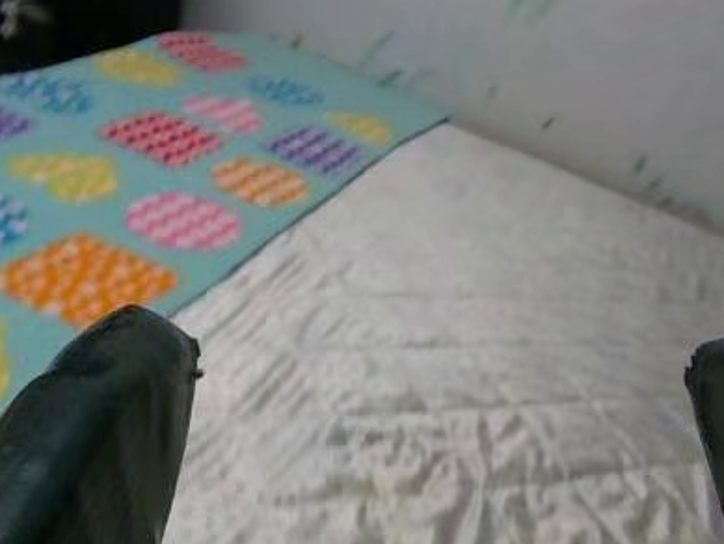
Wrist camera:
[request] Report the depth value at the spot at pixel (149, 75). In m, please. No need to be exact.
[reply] 1.20 m.
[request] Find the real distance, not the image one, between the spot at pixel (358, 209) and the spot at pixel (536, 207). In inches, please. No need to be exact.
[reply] 13 in.
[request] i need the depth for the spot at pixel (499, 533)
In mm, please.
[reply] 575 mm.
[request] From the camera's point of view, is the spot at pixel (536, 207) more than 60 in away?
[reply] No.
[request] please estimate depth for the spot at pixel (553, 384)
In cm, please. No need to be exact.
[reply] 78 cm.
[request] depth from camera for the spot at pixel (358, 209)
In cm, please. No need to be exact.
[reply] 101 cm.
